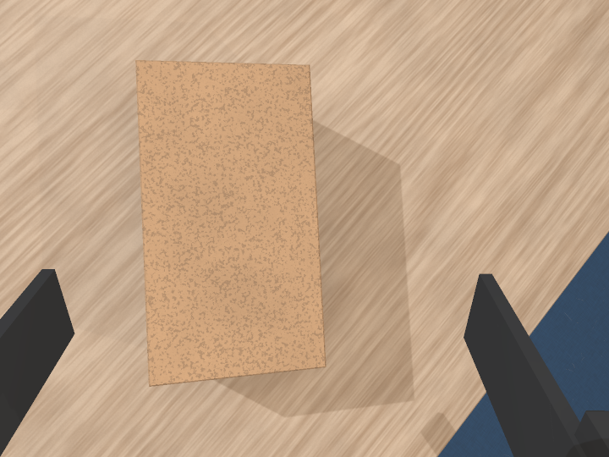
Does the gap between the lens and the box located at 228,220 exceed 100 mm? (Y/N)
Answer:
Y
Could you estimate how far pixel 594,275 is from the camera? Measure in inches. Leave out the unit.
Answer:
44.4
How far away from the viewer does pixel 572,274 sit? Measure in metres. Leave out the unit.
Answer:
0.357
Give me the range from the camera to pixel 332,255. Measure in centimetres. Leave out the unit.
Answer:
31.9
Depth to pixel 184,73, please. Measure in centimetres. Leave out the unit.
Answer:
23.1
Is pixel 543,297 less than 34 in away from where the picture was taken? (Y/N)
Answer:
Y
